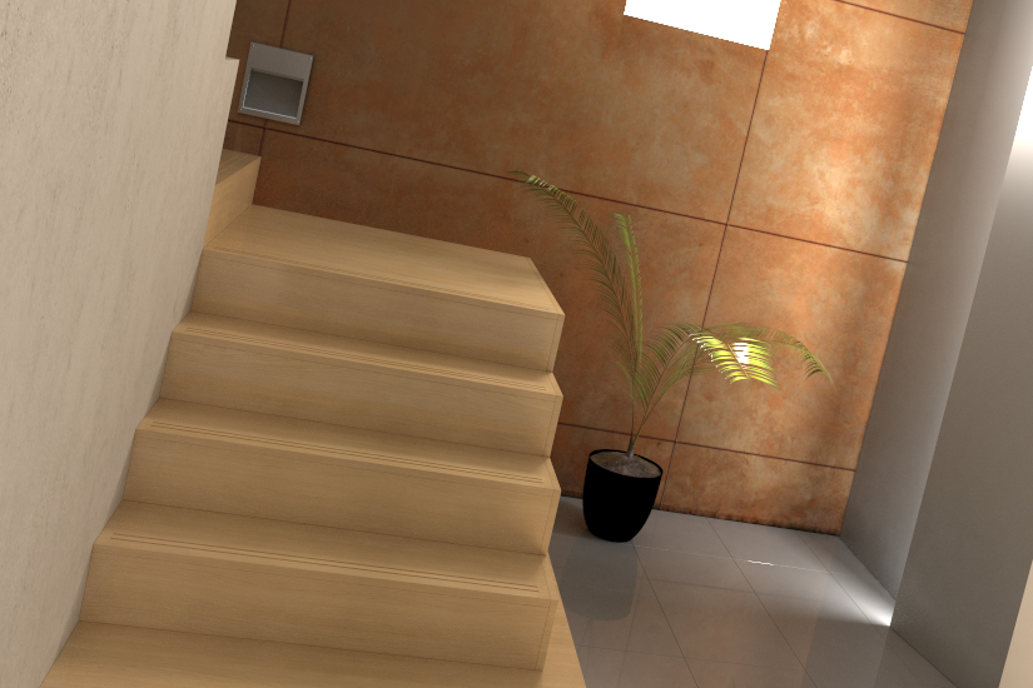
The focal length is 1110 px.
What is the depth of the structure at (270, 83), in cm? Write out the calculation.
Opposite edges: (282, 48), (268, 118)
Real span ~ 26.2 cm
Span in the image = sqrt((282 - 268)**2 + (118 - 48)**2) = 71 px
Distance = focal length * real span / span in the image = 1110 * 26.2 / 71 = 409.6 cm
